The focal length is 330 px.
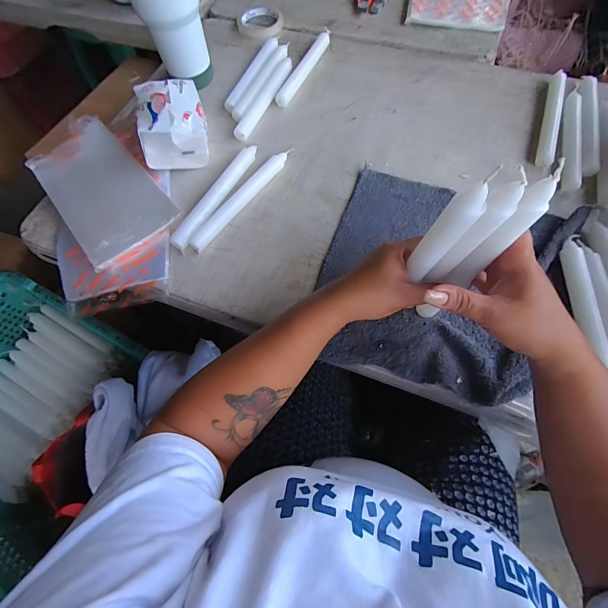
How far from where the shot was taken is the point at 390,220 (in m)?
0.444

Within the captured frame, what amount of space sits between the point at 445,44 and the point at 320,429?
2.371 feet

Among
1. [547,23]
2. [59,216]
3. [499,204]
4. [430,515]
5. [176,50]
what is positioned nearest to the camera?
[499,204]

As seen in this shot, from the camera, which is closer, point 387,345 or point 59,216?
point 387,345

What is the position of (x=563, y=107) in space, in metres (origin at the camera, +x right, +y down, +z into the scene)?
(0.402, -0.305, 0.505)

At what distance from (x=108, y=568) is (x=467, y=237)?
0.313m

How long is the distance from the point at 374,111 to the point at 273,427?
531mm

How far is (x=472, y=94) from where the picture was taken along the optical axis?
0.544 metres

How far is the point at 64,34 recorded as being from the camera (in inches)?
54.61

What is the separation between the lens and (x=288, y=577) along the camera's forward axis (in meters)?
0.183

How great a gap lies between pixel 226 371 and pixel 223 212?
24.5cm

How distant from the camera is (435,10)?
62.5 centimetres

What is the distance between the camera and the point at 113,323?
2.750 ft

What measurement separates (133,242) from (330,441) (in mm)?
395

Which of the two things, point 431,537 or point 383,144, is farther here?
point 383,144

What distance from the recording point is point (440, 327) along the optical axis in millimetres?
371

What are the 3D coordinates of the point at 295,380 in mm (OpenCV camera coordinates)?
(-9, 77, 330)

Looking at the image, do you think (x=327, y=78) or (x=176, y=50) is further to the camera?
(x=327, y=78)

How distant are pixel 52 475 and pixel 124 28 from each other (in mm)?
873

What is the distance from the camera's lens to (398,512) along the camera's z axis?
0.244 metres

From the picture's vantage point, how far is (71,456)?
20.99 inches

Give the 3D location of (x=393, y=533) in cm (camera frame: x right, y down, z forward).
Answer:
(6.4, 16.4, 23.2)

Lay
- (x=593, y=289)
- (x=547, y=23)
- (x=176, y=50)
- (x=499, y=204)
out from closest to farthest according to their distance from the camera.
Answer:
1. (x=499, y=204)
2. (x=593, y=289)
3. (x=176, y=50)
4. (x=547, y=23)
